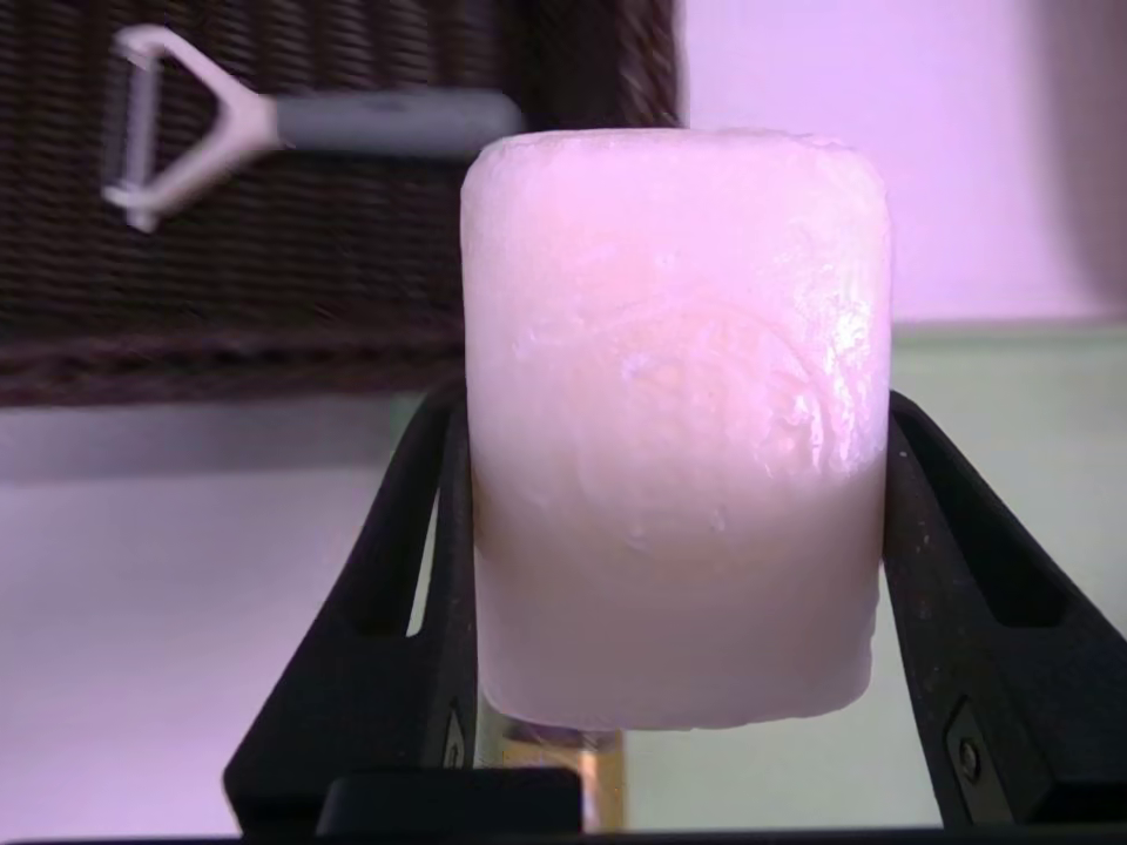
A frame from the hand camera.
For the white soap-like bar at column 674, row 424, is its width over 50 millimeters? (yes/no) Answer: yes
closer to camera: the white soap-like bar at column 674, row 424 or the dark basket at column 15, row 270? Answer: the white soap-like bar
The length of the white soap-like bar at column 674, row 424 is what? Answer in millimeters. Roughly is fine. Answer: about 92 millimeters
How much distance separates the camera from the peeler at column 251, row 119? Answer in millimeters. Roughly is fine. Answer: about 263 millimeters
